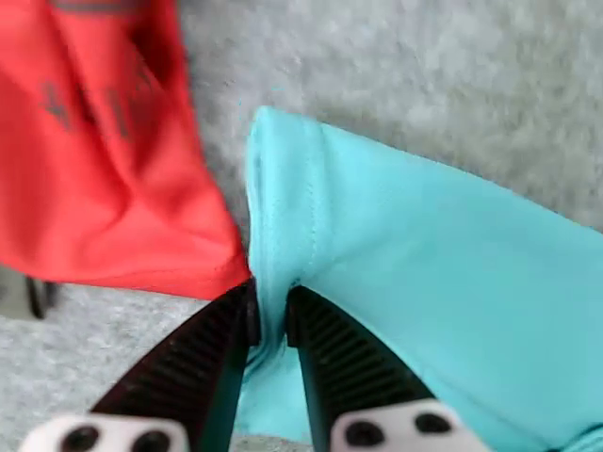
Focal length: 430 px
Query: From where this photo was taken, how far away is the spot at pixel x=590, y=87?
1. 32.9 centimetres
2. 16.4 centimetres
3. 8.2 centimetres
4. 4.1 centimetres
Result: 2.
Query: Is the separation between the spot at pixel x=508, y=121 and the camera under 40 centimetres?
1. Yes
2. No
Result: 1.
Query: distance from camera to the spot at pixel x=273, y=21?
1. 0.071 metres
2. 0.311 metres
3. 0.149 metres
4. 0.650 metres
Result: 3.
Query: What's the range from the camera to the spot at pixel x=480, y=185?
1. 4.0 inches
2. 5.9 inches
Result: 2.
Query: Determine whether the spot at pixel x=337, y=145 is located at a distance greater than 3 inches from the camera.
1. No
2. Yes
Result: 2.
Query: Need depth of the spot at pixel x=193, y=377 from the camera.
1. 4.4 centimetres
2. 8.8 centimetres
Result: 2.
